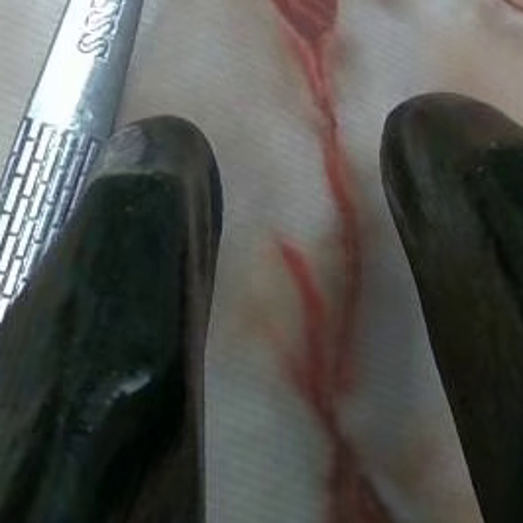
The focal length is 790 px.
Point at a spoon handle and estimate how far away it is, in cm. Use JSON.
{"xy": [107, 4], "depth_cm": 11.6}
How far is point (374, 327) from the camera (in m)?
0.108
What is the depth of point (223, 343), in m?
0.101
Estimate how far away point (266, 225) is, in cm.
11.0
